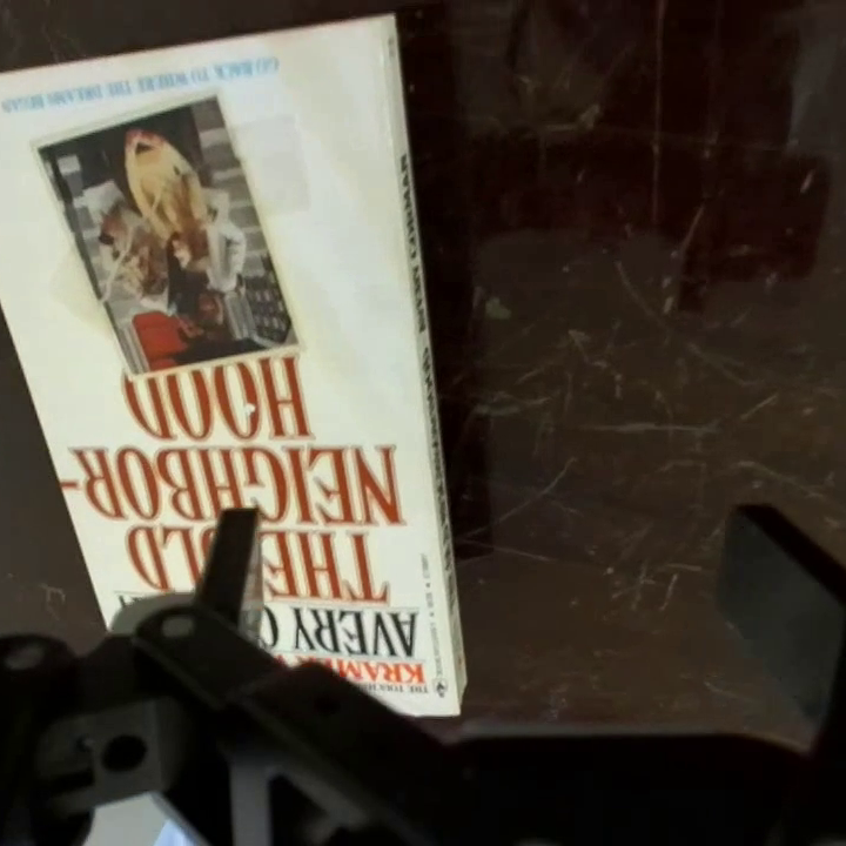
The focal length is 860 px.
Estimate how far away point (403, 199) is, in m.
0.187
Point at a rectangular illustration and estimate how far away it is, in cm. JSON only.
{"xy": [145, 174], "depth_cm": 19.6}
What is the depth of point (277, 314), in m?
0.204
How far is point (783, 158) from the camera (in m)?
0.196
